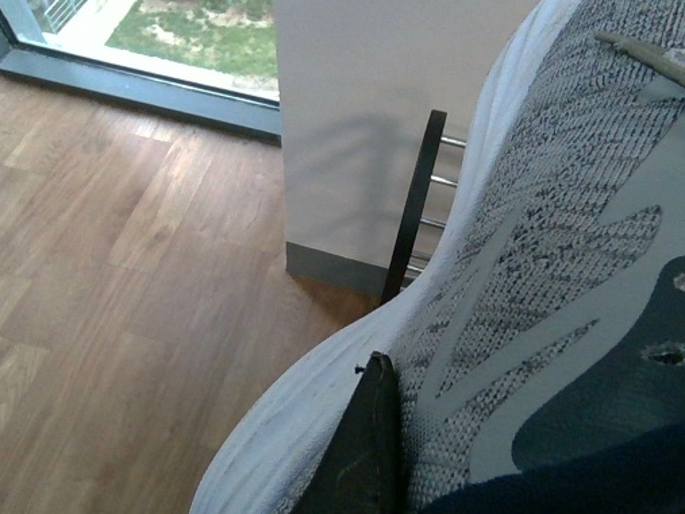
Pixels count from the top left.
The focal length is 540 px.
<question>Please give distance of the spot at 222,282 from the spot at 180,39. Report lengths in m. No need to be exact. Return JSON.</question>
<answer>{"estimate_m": 0.60}</answer>
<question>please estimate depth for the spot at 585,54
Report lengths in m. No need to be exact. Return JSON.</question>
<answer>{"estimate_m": 0.12}</answer>
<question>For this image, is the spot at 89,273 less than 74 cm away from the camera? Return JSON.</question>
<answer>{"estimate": false}</answer>
